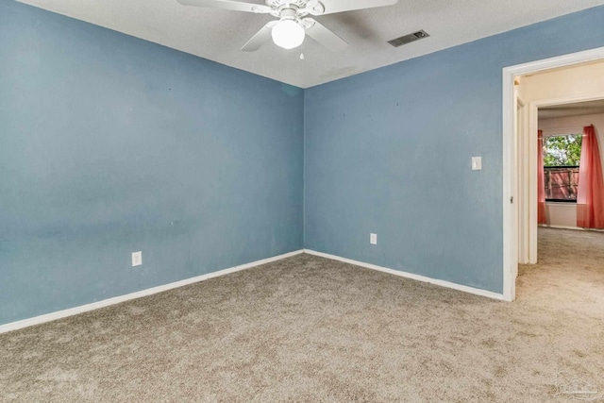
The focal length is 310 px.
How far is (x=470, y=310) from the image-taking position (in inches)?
93.9

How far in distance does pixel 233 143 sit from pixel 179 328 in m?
1.97

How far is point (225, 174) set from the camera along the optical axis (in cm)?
330

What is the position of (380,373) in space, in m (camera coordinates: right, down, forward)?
(0.41, 0.90, 1.61)

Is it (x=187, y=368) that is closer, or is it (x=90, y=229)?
(x=187, y=368)

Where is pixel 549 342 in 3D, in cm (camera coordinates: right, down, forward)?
(153, 87, 189)

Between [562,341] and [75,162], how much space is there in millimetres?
3573

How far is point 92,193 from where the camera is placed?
2.42 metres

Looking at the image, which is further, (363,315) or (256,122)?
(256,122)

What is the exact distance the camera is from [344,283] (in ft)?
9.83

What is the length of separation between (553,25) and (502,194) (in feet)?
4.31

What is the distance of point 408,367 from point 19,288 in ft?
8.55

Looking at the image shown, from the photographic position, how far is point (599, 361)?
66.5 inches

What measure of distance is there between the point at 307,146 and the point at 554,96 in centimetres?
301

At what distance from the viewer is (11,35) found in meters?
2.08

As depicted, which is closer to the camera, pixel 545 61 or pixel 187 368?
pixel 187 368

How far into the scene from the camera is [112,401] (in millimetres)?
1411

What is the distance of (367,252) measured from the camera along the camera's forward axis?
355 cm

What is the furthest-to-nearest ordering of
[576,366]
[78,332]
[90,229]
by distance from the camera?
[90,229] → [78,332] → [576,366]

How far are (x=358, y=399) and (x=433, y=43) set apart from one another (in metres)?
2.83

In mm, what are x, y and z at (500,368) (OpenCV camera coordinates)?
(1066, 897, 1642)

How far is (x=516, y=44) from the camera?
246 centimetres

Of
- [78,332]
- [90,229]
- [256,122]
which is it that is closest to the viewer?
[78,332]
